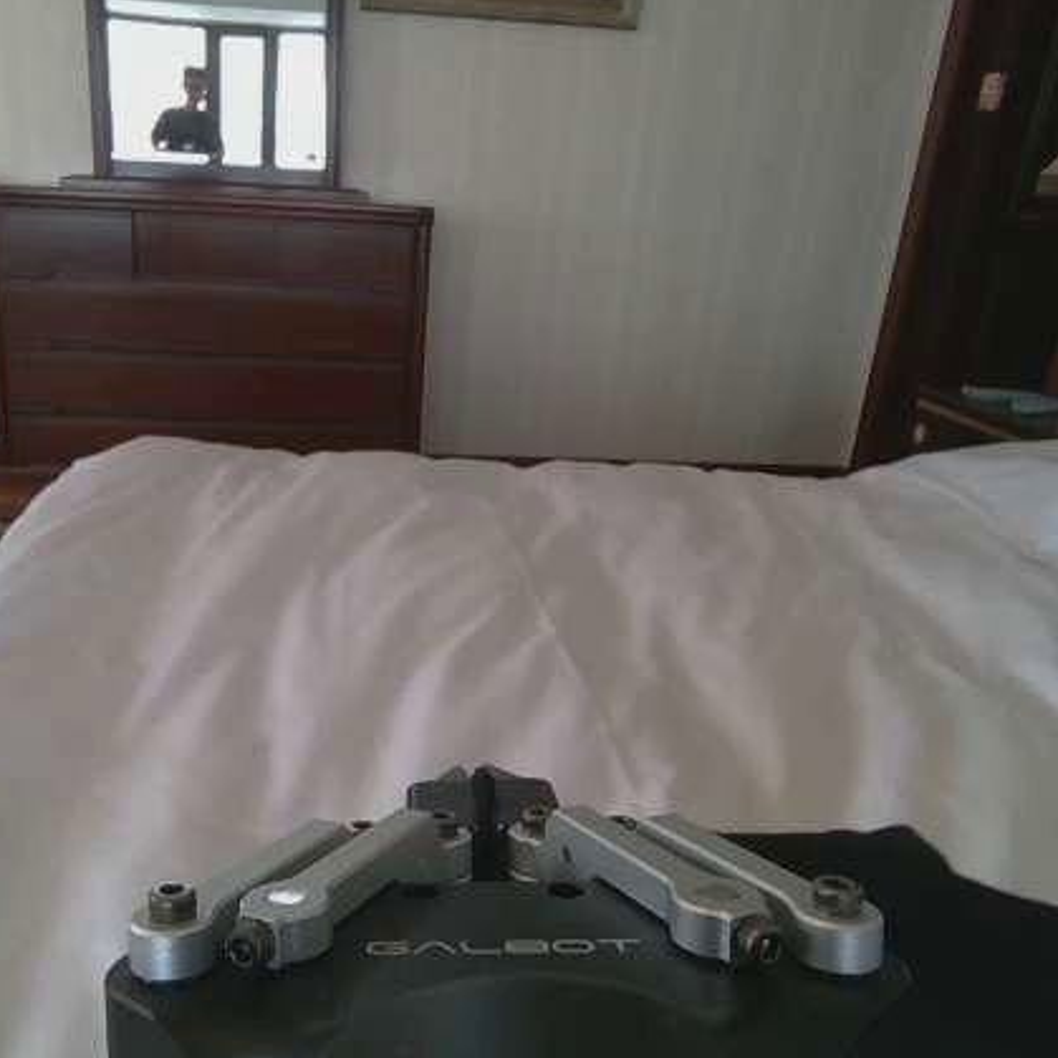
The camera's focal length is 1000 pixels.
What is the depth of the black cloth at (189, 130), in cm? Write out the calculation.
Physical size ≈ 17.7 cm
Endpoints: (156, 125), (218, 135)
Apparent size = sqrt((218 - 156)^2 + (135 - 125)^2) = 63 px
Depth = focal length * physical size / apparent size = 1000 * 17.7 / 63 = 281.0 cm
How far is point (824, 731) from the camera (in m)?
0.68
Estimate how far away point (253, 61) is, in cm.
280.0
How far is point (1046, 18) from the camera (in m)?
2.83
